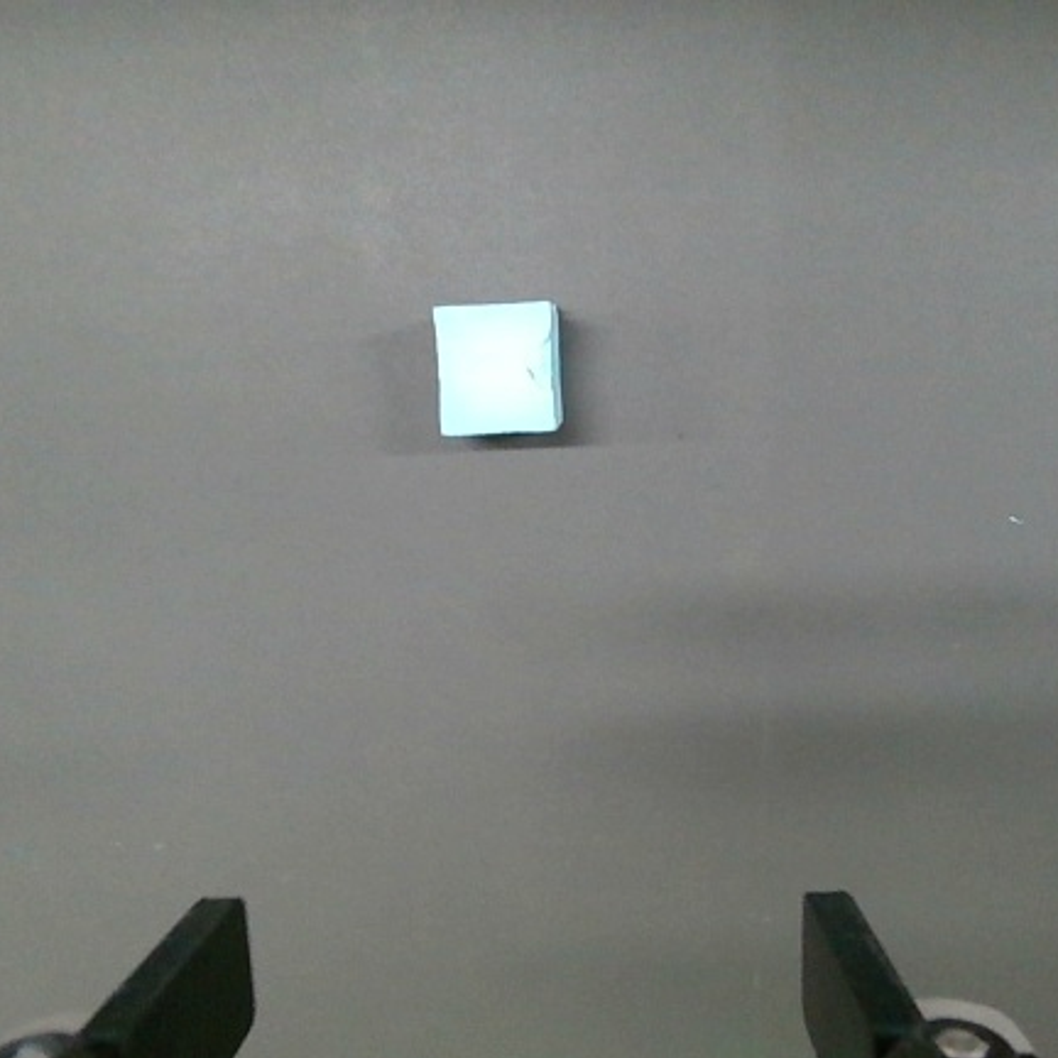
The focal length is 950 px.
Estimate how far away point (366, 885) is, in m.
0.596
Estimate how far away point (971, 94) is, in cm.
47.7
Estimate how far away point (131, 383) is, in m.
0.524
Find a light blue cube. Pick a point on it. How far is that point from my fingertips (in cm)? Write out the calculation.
Where the fingertips would meet: pixel (530, 957), depth: about 16.4 cm
Light blue cube: pixel (498, 353), depth: about 46.0 cm
Forward = object depth - fingertip depth = 46.0 - 16.4 = 29.6 cm
Right of the fingertips: about -3.4 cm
Down from the fingertips: about -18.1 cm
Total distance = sqrt(forward^2 + right^2 + down^2) = sqrt(29.6^2 + (-3.4)^2 + (-18.1)^2) = 34.9 cm
